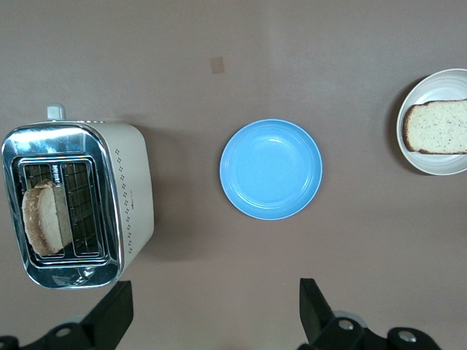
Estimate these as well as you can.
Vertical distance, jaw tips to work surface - 0.418 m
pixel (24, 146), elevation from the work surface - 0.185 m
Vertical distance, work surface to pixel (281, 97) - 0.000 m
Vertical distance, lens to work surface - 0.568 m
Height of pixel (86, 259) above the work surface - 0.179 m
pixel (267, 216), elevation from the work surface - 0.016 m
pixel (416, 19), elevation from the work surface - 0.000 m
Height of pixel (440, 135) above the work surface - 0.020 m
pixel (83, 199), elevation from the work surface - 0.153 m
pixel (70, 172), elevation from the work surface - 0.169 m
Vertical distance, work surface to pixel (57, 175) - 0.183 m
